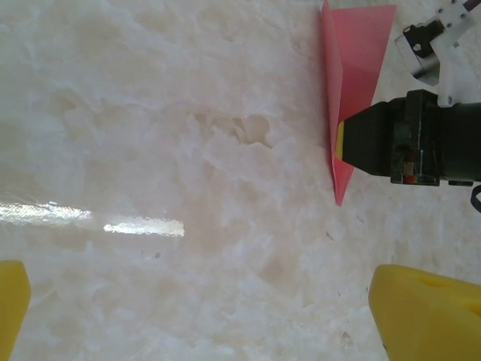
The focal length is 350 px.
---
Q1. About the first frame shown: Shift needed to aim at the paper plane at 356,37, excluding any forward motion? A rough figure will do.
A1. 15 centimeters to the right and 3 centimeters up

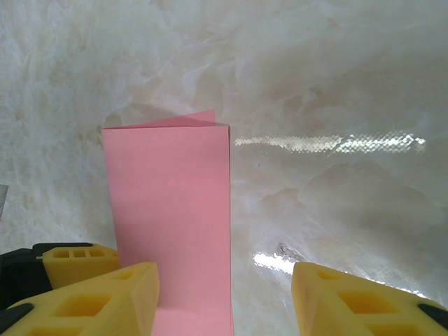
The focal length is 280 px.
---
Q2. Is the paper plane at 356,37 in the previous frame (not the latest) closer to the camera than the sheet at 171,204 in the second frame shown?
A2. no

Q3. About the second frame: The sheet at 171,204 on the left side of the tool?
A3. yes

